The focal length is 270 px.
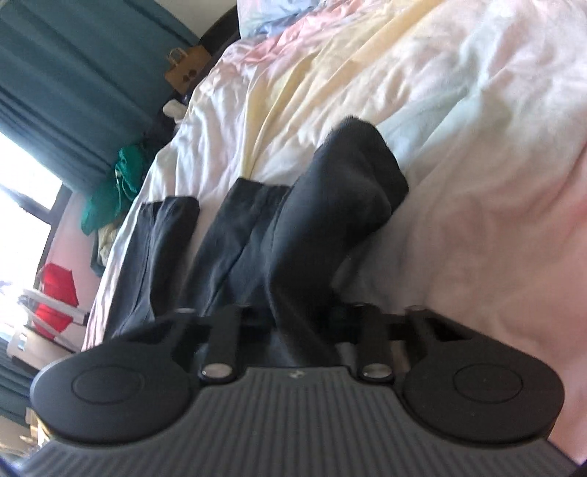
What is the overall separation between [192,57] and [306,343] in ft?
5.285

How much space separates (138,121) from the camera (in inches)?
52.55

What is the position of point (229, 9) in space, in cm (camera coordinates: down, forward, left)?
(-126.4, 115.0, 39.6)

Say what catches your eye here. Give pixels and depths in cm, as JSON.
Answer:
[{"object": "pastel bedsheet", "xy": [459, 147], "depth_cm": 13.8}, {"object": "black trousers", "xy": [330, 206], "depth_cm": 11.1}]

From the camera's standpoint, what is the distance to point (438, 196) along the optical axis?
0.445 ft

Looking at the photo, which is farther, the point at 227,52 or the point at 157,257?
the point at 227,52

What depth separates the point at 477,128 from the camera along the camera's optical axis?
0.133 m

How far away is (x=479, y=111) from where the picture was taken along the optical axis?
136 millimetres

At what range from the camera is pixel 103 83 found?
112.8 cm

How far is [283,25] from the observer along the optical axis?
0.515 m

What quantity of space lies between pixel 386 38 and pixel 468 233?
0.848 feet

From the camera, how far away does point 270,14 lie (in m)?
0.589

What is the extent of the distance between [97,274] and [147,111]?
3.242 feet

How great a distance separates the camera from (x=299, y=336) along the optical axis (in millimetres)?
95

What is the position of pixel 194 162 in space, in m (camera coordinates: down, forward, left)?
(-0.113, 0.428, 0.176)

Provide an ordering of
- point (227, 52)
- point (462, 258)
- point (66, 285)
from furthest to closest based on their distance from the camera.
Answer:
point (66, 285) → point (227, 52) → point (462, 258)

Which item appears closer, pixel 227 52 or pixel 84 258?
pixel 227 52

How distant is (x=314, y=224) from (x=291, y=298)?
0.031 metres
